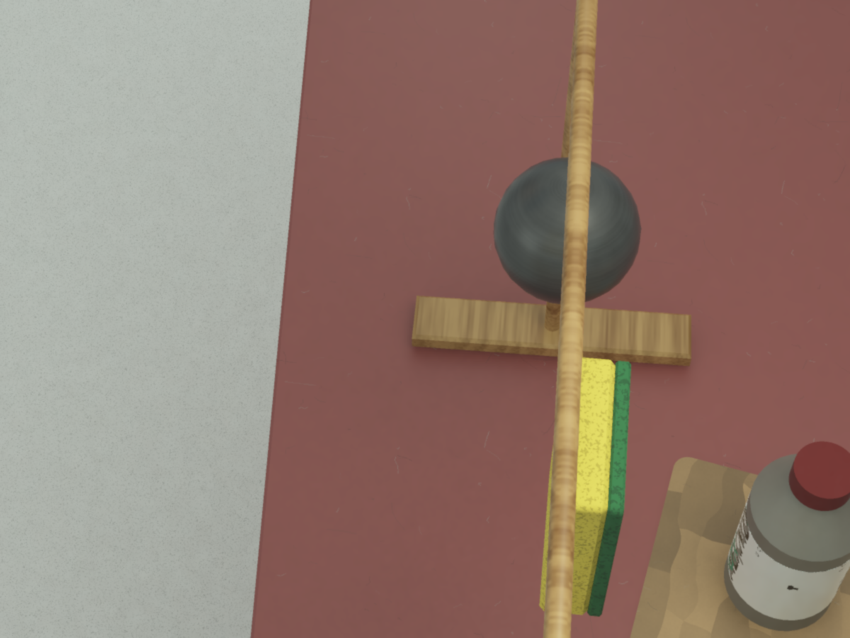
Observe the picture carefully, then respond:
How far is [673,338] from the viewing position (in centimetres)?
92.2

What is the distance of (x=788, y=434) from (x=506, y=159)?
0.249 metres

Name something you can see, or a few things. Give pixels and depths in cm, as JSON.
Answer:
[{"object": "ball", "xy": [542, 230], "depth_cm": 70.0}, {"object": "sponge", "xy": [597, 482], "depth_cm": 58.9}]

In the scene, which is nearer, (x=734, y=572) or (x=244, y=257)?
(x=734, y=572)

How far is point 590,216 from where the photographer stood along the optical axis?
69.8cm

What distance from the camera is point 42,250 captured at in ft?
6.291

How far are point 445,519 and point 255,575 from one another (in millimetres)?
849

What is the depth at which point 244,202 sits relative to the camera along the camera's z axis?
1954 millimetres

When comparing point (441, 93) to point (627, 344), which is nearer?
point (627, 344)

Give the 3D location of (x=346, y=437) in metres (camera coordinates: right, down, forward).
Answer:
(-0.044, 0.067, 0.904)

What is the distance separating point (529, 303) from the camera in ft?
3.123

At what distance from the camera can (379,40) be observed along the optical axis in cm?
106.6

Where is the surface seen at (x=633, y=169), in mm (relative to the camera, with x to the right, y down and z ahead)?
(130, -93, 1005)

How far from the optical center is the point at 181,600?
1.673 meters

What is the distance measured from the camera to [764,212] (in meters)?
0.987

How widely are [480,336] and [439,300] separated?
0.034 m

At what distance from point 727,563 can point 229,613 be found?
0.914 m

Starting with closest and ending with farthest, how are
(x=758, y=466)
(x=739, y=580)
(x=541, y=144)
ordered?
1. (x=739, y=580)
2. (x=758, y=466)
3. (x=541, y=144)
